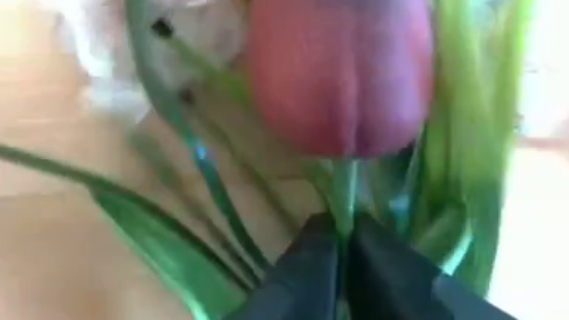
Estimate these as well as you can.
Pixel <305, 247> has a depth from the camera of 8.3 centimetres.
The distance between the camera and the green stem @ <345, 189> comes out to 10.0 centimetres.
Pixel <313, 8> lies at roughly 8.5 centimetres from the camera.
